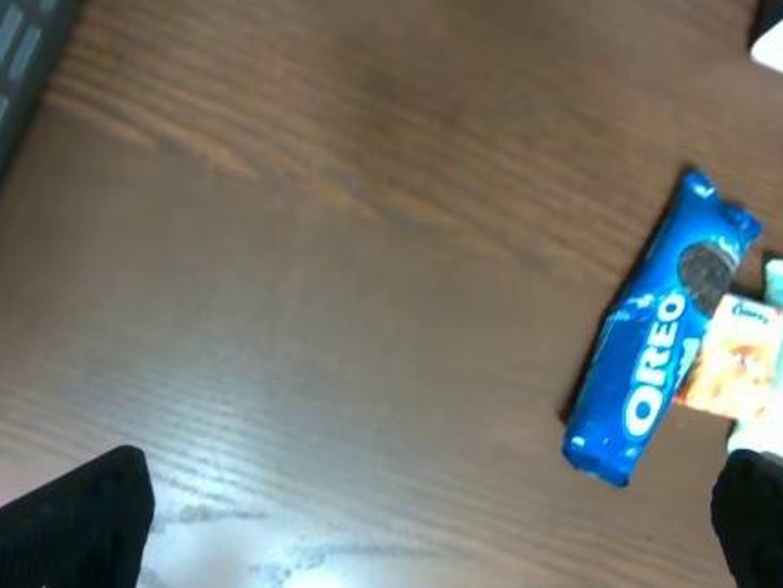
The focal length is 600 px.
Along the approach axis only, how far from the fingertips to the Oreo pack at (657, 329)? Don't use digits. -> twenty-three centimetres
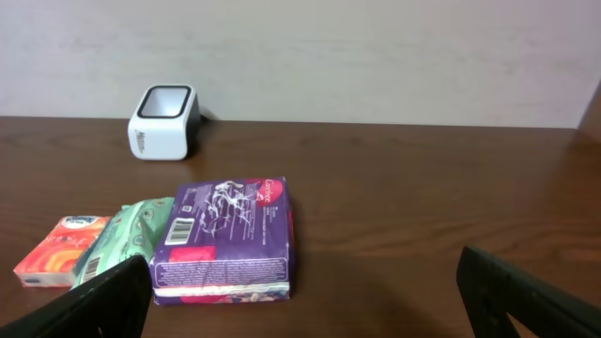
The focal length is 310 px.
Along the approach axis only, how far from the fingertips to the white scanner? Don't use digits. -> thirty-six centimetres
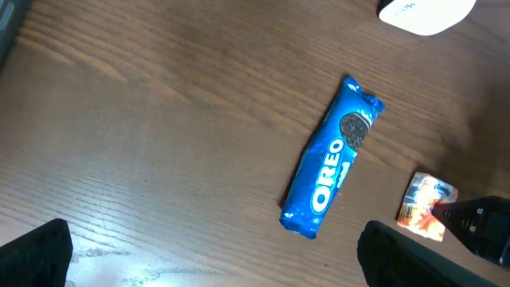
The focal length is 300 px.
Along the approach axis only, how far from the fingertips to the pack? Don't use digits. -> twenty-three centimetres
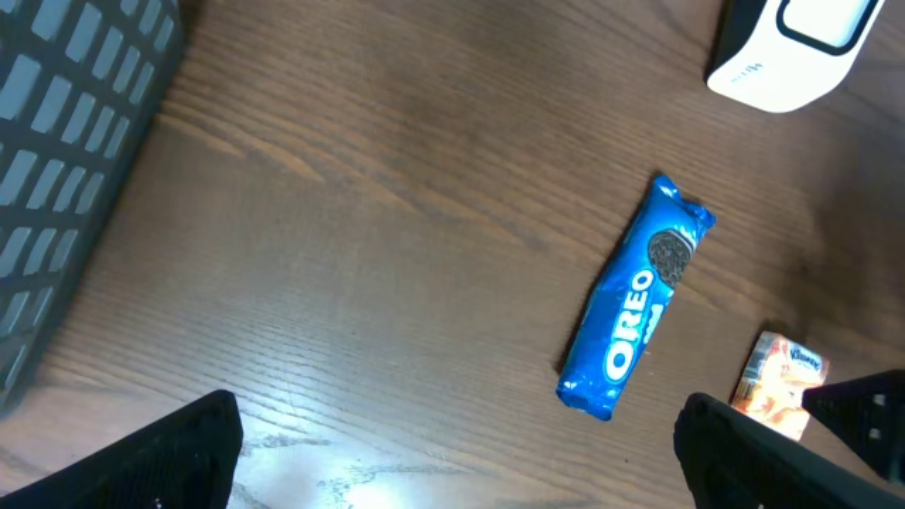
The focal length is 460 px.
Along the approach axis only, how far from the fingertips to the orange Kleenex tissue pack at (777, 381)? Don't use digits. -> twenty-two centimetres
